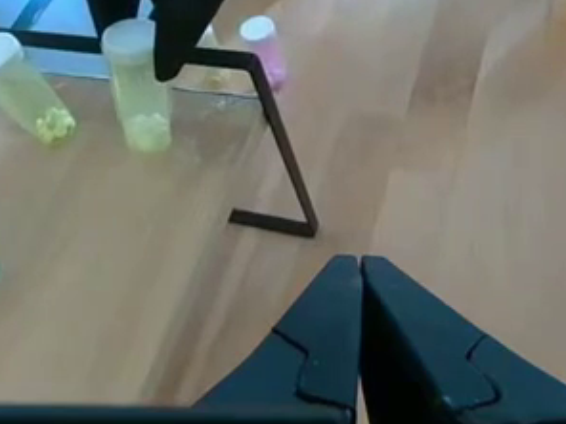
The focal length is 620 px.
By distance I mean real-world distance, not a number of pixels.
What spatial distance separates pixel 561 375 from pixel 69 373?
27.1 centimetres

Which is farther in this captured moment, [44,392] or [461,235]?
[461,235]

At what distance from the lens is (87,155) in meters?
0.331

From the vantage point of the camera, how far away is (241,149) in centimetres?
31.0

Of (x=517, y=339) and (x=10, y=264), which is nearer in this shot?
(x=10, y=264)

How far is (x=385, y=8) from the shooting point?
0.551m

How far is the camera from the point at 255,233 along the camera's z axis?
1.506ft

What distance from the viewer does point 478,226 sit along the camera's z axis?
421mm

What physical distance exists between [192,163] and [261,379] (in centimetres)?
25.5

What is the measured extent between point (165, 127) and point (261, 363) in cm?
26.3

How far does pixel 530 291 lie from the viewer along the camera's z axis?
39.1 cm

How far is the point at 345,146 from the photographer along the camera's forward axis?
18.93 inches

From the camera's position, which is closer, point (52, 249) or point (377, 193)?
point (52, 249)

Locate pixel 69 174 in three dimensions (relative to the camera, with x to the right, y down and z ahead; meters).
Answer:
(-0.111, -0.020, 0.326)

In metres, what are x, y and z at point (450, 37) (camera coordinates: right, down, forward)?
(0.143, -0.149, 0.516)

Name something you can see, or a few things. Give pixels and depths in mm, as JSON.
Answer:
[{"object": "shelf", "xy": [289, 157], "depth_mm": 371}]

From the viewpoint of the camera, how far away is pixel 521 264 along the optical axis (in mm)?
401

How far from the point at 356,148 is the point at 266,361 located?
0.419 m
